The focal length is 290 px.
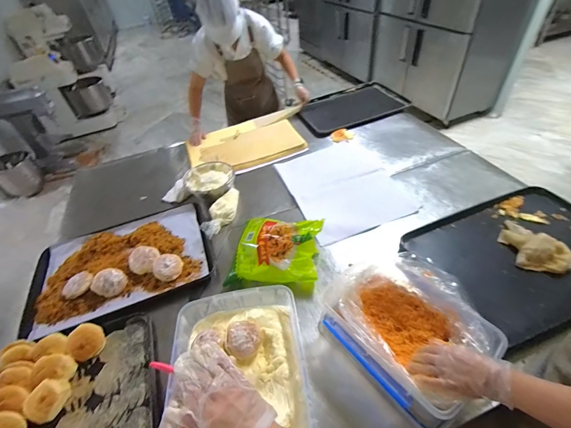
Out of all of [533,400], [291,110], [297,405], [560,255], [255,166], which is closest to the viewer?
[533,400]

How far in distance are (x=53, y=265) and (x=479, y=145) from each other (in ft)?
9.241

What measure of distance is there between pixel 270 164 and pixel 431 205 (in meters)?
0.701

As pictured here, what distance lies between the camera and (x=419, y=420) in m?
0.625

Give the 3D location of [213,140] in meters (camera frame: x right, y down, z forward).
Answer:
(-0.382, -0.389, 1.538)

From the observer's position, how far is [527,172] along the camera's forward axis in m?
2.030

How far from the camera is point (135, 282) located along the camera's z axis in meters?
0.950

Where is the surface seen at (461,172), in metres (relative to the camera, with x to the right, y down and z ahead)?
(0.710, -0.167, 1.173)

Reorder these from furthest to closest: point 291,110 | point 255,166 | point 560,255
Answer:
point 291,110 > point 255,166 > point 560,255

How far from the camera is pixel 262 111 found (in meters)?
1.759

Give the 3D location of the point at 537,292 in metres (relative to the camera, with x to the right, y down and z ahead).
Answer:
(0.678, 0.212, 0.781)

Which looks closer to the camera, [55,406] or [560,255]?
[55,406]

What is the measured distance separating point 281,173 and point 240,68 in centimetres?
72.4

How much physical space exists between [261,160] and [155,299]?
2.545 ft

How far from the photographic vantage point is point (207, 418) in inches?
15.42

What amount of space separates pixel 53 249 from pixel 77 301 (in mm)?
297

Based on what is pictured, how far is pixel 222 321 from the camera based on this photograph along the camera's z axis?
75.2cm

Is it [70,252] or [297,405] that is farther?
[70,252]

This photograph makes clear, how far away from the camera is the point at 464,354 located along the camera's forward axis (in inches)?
22.61

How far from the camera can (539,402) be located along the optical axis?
1.582ft

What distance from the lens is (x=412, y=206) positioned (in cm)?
107.3

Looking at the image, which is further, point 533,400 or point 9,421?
point 9,421

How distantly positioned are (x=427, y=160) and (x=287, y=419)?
110.7 cm
